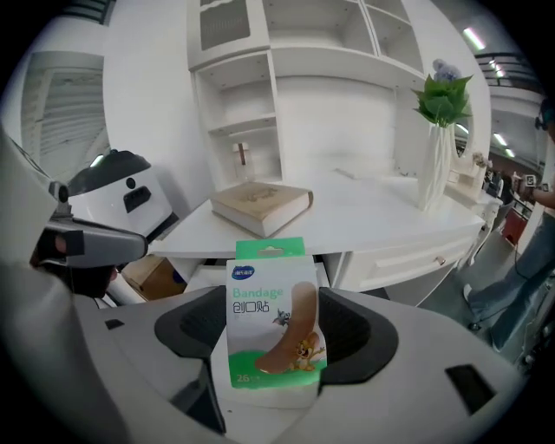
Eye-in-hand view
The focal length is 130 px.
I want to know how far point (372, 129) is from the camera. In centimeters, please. Roughly 53.8 cm from the viewpoint.
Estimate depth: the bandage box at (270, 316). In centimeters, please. Around 7.9 cm.
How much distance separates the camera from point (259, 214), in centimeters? Maybe 20.7 cm.
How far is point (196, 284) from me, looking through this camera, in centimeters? That's 28.9 cm.
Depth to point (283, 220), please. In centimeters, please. Point (283, 220) sits about 23.3 cm away.
